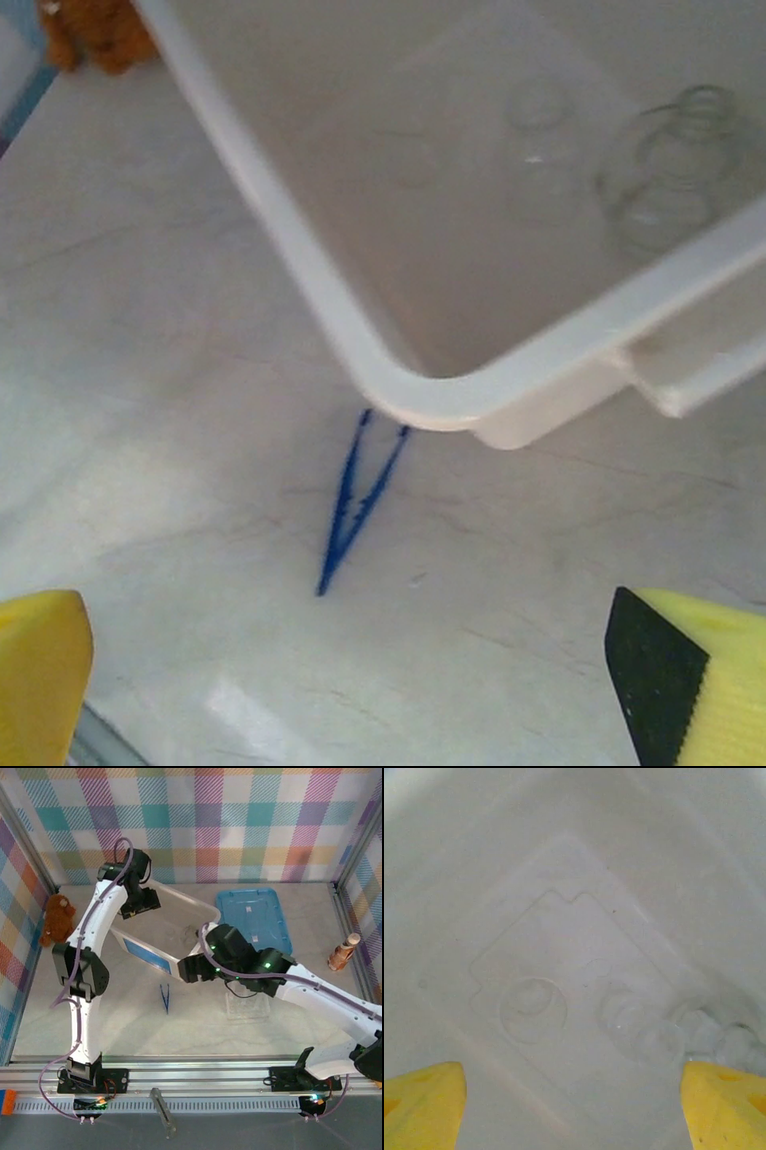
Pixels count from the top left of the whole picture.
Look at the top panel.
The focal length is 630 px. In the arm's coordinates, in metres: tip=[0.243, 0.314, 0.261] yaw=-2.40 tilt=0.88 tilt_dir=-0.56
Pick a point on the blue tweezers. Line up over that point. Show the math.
Blue tweezers: at (345, 528)
Where the gripper would land: (500, 629)
Error right in the image ≈ -0.080 m
Error up in the image ≈ 0.055 m
Image right, in the arm's axes = (cos(yaw), sin(yaw)) = (cos(-2.40), sin(-2.40)) = (-0.737, -0.675)
Image up, in the arm's axes = (-sin(yaw), cos(yaw)) = (0.675, -0.737)
Move = error right * image right + error up * image up = -0.080 * (-0.737, -0.675) + 0.055 * (0.675, -0.737) = (0.096, 0.013) m
Goal = tip + move = (0.243, 0.314) + (0.096, 0.013) = (0.339, 0.327) m
Distance to move = sqrt(0.096^2 + 0.013^2) = 0.097 m
Lined up to begin with (within 0.02 m)? 0.097 >= 0.02, so no
